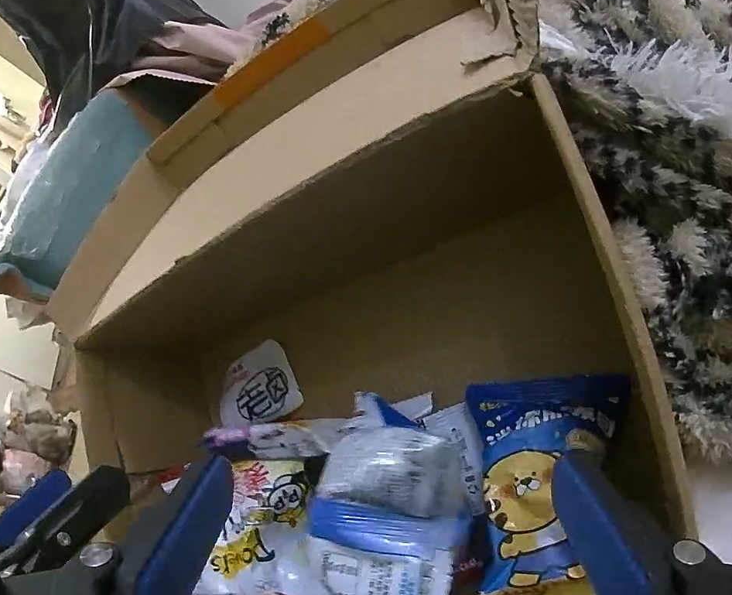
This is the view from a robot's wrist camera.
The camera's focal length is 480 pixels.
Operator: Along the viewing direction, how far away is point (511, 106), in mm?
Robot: Around 137 mm
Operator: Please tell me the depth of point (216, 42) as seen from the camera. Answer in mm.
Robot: Around 773 mm
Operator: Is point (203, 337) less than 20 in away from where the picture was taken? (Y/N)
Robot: Y
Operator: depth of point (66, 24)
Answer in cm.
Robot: Around 71.3 cm
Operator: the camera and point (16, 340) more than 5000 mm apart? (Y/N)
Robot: N
